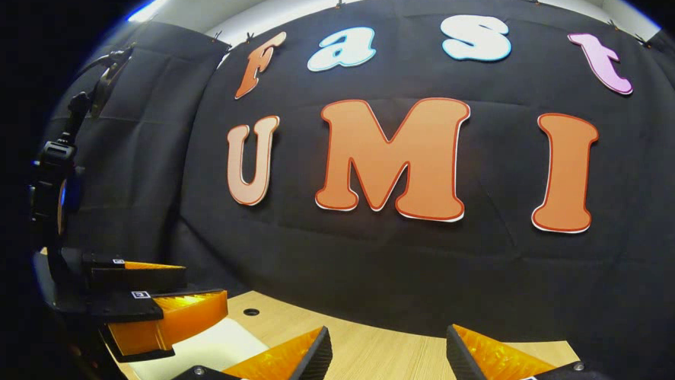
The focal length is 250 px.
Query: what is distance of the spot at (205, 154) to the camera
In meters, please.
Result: 0.963
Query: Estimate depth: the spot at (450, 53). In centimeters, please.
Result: 49.6
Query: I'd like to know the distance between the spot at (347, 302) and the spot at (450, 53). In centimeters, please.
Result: 82.0
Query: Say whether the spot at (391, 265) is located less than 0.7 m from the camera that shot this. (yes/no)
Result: yes
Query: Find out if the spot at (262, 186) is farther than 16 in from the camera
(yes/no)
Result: yes
